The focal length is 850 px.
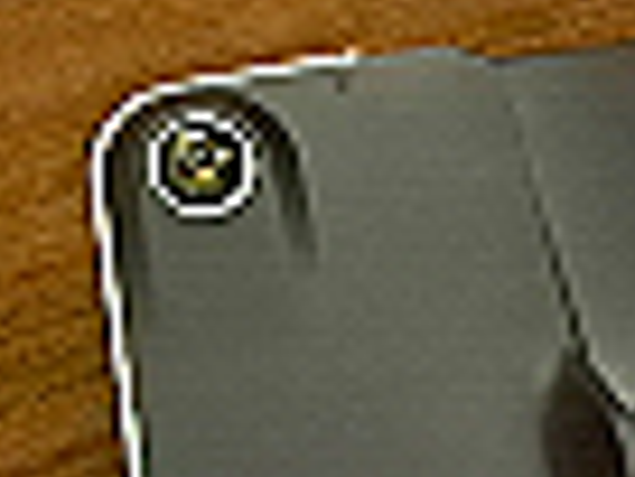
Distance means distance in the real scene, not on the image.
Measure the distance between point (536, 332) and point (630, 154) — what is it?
155 millimetres

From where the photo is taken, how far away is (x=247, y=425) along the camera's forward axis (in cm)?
42.5

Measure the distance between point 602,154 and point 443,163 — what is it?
0.118 meters

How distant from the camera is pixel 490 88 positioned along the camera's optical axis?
484mm

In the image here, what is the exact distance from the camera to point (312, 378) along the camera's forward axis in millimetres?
431

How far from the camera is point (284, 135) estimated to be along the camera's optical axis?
0.473 meters

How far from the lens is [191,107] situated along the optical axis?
0.474 m

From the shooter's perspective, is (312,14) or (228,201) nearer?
(228,201)

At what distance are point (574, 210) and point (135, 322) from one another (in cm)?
25.4

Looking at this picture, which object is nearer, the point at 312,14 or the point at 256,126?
the point at 256,126

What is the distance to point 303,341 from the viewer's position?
0.437 m

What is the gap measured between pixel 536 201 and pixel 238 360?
180 mm

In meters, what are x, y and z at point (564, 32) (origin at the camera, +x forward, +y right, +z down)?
(0.589, 0.176, -0.148)

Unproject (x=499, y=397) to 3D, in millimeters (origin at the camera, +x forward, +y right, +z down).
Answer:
(421, 92, 81)

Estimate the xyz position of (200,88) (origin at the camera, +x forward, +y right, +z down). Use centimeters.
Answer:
(48.1, -6.0, -8.0)

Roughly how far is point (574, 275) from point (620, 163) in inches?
3.46

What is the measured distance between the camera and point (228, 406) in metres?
0.429

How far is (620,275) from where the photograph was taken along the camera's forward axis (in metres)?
0.476

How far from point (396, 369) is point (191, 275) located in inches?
4.48

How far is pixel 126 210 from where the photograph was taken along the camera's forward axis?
18.14 inches
